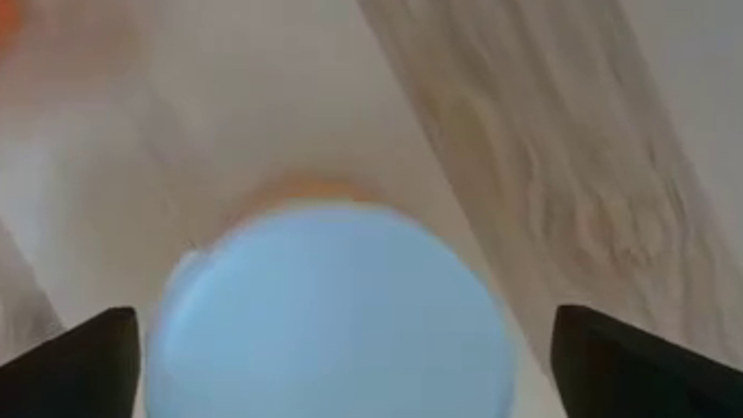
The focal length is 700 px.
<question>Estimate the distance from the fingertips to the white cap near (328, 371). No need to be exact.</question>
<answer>3 cm</answer>
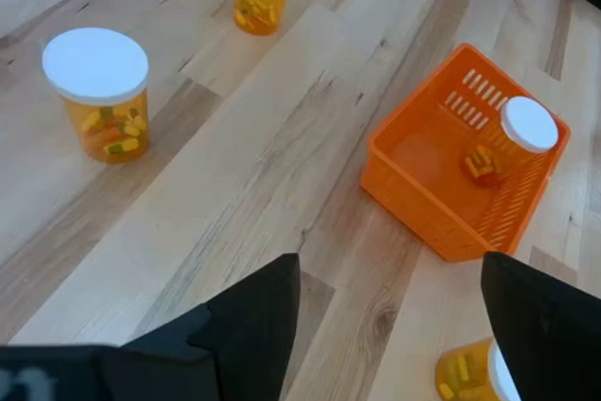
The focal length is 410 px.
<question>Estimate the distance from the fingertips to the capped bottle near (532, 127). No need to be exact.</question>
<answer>23 cm</answer>
